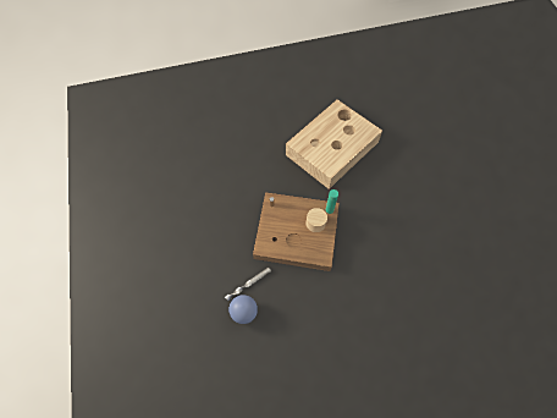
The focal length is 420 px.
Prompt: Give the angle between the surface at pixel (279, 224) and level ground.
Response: 0°

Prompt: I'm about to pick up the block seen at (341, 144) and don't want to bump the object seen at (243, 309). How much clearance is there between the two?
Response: 9 inches

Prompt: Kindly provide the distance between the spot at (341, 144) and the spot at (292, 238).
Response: 7 inches

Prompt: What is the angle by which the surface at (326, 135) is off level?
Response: 1°

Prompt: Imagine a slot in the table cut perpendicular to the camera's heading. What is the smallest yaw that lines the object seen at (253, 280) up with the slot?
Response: 36°

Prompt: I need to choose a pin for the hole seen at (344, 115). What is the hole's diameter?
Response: 1 inch

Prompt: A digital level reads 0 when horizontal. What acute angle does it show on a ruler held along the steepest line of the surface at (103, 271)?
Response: 0°

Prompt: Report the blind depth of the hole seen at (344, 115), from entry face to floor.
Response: 1 inch

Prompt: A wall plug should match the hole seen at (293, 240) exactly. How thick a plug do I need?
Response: 1 inch

